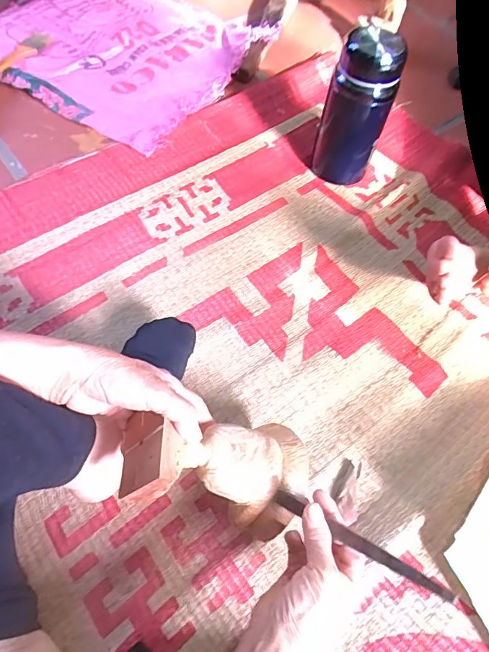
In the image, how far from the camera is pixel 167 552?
1.509 feet

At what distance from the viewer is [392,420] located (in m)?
0.54

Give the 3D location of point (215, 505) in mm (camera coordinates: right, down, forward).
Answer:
(-32, 197, 483)

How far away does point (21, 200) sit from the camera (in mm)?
671

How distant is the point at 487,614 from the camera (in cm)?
43.8

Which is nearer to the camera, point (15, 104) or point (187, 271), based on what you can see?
point (187, 271)

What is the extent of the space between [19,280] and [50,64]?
491 millimetres

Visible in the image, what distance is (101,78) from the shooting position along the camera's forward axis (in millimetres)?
816

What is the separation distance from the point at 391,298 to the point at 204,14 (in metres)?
0.77

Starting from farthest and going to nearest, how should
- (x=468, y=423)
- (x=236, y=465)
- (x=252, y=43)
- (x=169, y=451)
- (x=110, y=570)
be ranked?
(x=252, y=43), (x=468, y=423), (x=110, y=570), (x=236, y=465), (x=169, y=451)

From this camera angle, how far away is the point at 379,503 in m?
0.49

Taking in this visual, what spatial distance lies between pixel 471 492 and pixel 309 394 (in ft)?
0.69

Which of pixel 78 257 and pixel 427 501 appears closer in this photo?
pixel 427 501

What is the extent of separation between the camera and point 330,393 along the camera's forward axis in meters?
0.56

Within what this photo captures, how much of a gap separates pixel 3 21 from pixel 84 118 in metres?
0.33

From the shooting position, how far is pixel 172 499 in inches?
19.04

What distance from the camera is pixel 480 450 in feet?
1.67

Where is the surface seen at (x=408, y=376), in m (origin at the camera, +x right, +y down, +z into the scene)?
(0.212, 0.065, 0.569)

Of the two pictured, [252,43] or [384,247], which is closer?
[384,247]

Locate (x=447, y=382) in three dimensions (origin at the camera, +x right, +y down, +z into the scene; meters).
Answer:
(0.263, 0.073, 0.570)

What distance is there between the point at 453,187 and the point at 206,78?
0.49 metres

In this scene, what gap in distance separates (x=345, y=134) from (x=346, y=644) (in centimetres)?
65.0

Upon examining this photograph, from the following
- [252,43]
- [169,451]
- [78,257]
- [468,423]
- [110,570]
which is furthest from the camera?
[252,43]
